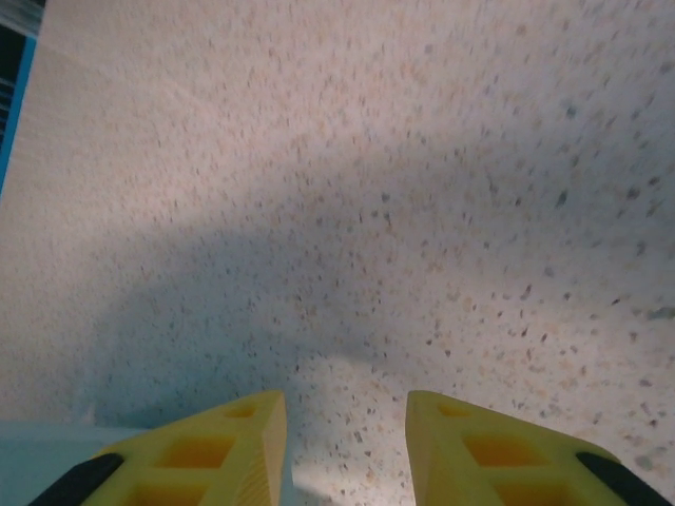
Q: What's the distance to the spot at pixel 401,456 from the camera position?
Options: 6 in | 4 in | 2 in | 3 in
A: 6 in
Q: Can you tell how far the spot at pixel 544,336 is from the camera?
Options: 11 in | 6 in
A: 6 in
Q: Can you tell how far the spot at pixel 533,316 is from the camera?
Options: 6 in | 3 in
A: 6 in
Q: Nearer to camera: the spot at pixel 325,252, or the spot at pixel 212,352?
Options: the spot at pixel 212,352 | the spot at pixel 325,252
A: the spot at pixel 325,252
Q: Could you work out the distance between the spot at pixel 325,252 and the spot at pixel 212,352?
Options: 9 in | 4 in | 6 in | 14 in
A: 4 in
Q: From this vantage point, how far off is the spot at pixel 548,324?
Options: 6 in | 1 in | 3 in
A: 6 in
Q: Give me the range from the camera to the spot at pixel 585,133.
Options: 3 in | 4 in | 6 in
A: 6 in
